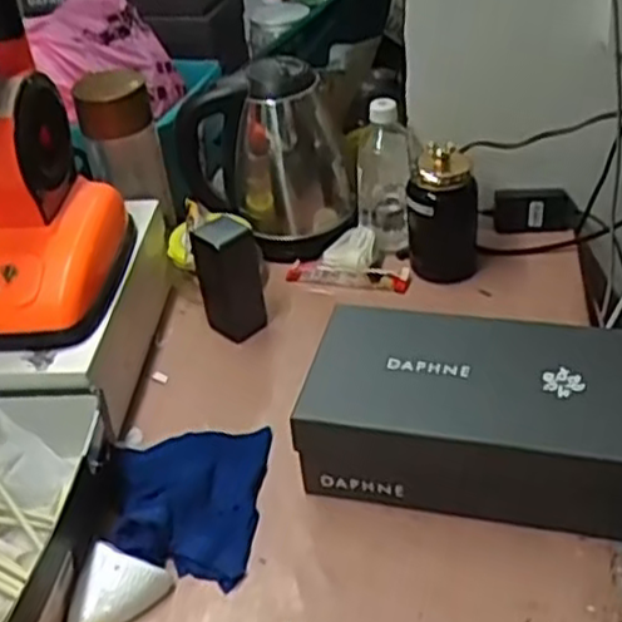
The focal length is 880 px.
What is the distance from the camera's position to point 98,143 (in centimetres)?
97.5

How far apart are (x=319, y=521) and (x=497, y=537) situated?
0.499 feet

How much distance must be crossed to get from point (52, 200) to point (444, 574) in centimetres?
48.6

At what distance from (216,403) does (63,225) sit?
0.749 feet

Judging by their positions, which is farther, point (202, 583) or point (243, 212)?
point (243, 212)

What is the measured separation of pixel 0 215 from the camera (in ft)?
2.687

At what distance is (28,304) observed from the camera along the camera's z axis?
78.9 cm

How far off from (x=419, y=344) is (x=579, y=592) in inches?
9.26

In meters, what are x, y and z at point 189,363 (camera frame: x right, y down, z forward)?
(-0.129, 0.055, 0.934)

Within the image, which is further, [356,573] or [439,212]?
[439,212]

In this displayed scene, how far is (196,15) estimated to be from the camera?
1214mm

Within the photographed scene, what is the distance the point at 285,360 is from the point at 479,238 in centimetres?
31.5

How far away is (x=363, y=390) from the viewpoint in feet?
2.433

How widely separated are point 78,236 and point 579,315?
1.810ft

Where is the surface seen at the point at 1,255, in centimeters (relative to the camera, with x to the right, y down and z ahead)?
(-28.5, -5.1, 80.4)

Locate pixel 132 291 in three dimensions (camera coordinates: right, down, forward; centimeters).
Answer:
(-19.0, -2.1, 93.0)

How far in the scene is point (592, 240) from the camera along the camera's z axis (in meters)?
1.057

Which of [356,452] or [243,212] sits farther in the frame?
[243,212]

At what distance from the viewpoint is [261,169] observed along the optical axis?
3.392 ft

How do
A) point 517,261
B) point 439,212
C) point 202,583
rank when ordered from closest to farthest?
point 202,583, point 439,212, point 517,261

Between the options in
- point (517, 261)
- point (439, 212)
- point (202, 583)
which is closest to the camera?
point (202, 583)

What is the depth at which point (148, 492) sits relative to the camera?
774mm

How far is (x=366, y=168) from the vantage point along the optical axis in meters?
1.033
